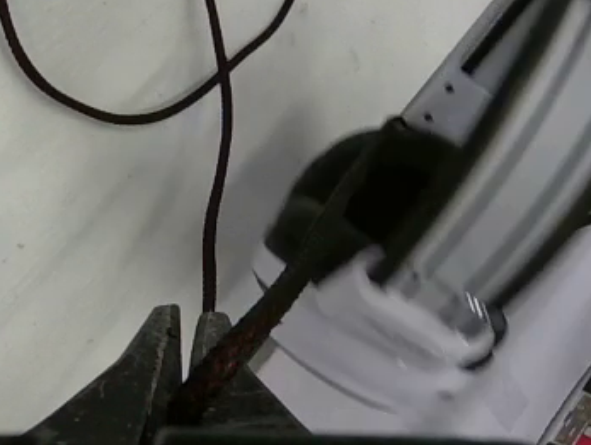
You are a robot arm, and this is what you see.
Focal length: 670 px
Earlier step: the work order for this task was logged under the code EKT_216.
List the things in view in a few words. Gripper fingers, dark cord, blurred white-and-black object, pale surface
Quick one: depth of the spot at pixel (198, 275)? The estimated depth of the spot at pixel (198, 275) from the camera is 36.2 cm.
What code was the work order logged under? The work order was logged under EKT_216.
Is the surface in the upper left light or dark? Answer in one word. Light
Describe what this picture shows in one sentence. Dark gripper fingers are at the bottom of the view, with a dark cord lying across a whitish surface and a blurred white-and-black object on the right.
